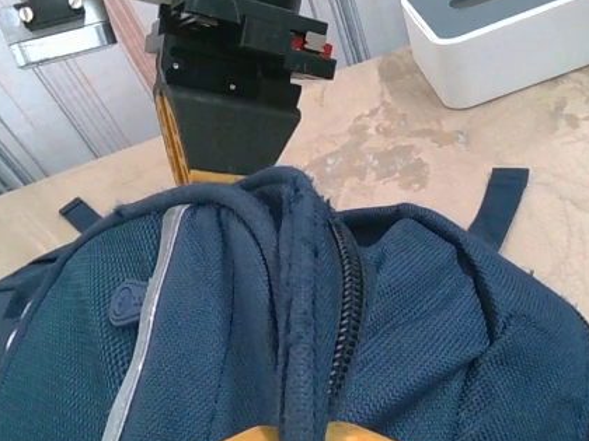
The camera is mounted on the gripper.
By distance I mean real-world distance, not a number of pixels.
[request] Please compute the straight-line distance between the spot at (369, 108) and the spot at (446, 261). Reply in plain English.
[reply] Around 385 mm, point to point.
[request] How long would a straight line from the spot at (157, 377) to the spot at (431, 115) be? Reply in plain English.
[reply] 386 mm or so.
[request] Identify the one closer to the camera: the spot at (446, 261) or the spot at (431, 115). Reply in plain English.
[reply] Going with the spot at (446, 261).
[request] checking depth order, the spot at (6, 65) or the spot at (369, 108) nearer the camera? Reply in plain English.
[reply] Should be the spot at (369, 108).
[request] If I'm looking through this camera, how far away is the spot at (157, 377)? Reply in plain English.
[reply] The camera is 121 mm from the spot at (157, 377).
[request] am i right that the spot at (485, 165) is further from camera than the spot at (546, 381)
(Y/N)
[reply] Y
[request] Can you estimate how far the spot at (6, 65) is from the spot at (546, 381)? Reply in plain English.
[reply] approx 654 mm
